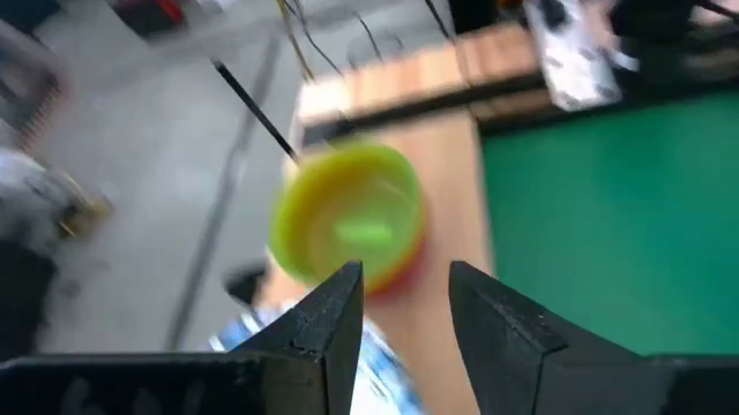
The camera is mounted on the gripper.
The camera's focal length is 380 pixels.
Which is further into the scene, the spot at (253, 164) or the yellow-green bowl at (345, 223)?
Answer:
spot at (253, 164)
Tell me the distance from the camera to the spot at (569, 183). Report lengths in inches.
Answer:
13.1
Tell which is farther away: the spot at (517, 266) or the spot at (289, 118).
Answer:
spot at (289, 118)
Depth order question: does the spot at (687, 191) come after the spot at (568, 22) going away from the camera?
Answer:
nope
Please tell me the depth of the spot at (373, 40) as seen from the camera. Report lengths in inches.
Answer:
83.3
